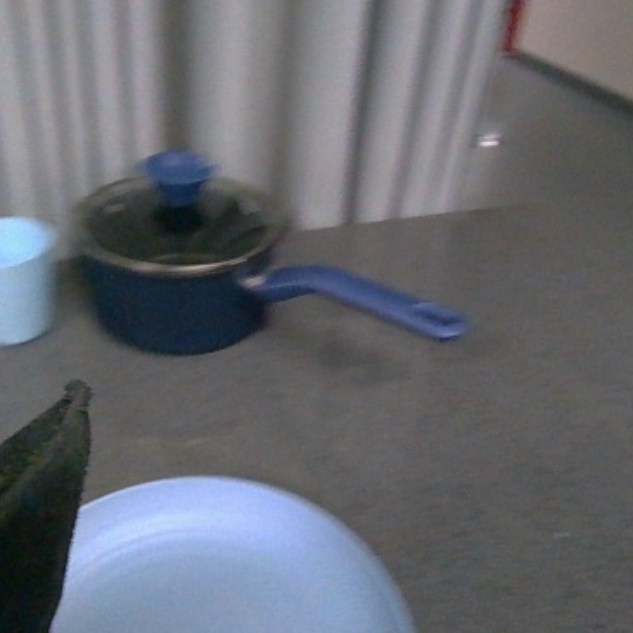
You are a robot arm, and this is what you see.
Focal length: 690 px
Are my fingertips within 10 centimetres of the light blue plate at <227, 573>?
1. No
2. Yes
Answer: 1.
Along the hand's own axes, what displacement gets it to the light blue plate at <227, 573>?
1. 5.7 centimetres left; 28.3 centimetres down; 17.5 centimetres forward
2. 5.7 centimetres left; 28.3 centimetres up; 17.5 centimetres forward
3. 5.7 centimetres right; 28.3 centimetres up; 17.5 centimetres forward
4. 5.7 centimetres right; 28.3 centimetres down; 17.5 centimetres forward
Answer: 1.
